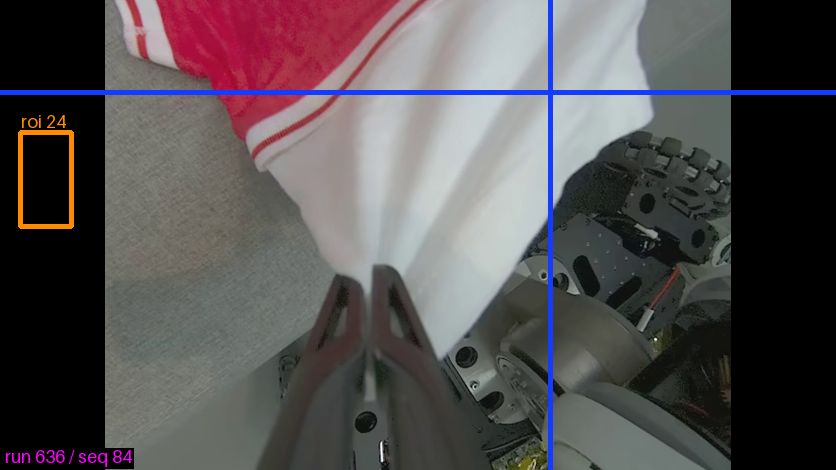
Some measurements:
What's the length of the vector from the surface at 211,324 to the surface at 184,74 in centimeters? ~12.1 cm.
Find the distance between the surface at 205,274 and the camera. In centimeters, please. ~21.6 cm.
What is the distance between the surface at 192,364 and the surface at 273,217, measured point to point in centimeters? ~8.7 cm.
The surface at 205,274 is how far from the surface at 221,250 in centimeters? ~1.4 cm.
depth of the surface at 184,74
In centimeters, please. ~19.5 cm.
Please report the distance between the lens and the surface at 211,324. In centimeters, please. ~22.2 cm.
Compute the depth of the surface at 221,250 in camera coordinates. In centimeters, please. ~21.7 cm.
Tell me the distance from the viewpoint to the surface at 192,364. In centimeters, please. ~22.1 cm.
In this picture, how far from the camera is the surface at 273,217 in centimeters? ~22.7 cm.
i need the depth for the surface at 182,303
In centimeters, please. ~21.3 cm.
